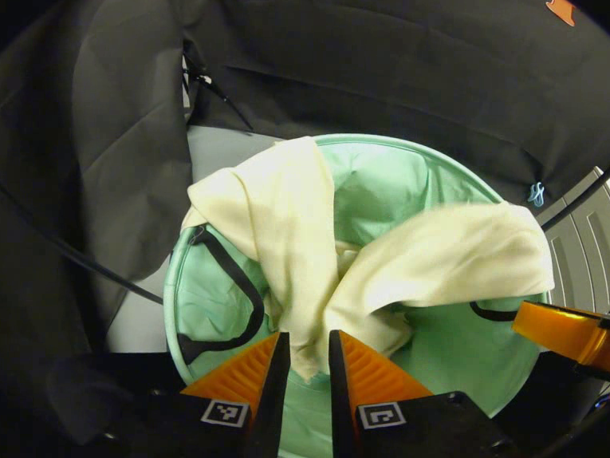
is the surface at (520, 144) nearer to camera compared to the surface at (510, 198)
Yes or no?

yes

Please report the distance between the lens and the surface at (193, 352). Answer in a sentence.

It's about 6.6 in away.

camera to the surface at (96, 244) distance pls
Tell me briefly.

Depth: 17.9 in.

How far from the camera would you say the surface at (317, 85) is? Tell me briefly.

Around 27.5 in.

